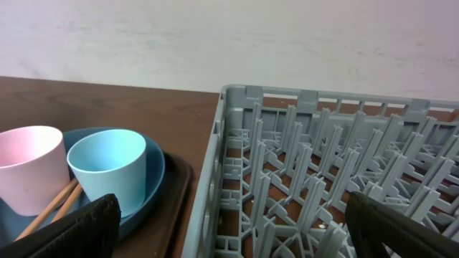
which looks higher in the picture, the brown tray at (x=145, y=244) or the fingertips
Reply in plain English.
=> In the picture, the fingertips appear higher than the brown tray at (x=145, y=244).
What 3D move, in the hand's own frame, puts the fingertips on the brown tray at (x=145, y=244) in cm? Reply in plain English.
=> 8.7 cm to the left, 14.3 cm down and 10.0 cm forward to get there.
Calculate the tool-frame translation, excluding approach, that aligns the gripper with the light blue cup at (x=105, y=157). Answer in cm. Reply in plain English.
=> Aligning the claw with the light blue cup at (x=105, y=157) in the gripper's own frame takes 14.7 cm to the left and 7.6 cm down.
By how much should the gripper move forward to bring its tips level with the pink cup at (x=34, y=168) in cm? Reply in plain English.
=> Around 11.7 cm forward.
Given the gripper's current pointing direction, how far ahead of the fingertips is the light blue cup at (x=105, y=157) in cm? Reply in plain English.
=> 16.6 cm ahead.
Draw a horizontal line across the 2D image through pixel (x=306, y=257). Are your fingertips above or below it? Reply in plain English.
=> The fingertips appear above pixel (x=306, y=257) in the 2D image.
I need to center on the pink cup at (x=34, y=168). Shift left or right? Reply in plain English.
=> That's left.
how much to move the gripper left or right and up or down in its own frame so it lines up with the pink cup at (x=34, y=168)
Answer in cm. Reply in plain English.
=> The sideways and vertical offset from the gripper's axis to the pink cup at (x=34, y=168) is 19.1 cm to the left and 6.0 cm down.
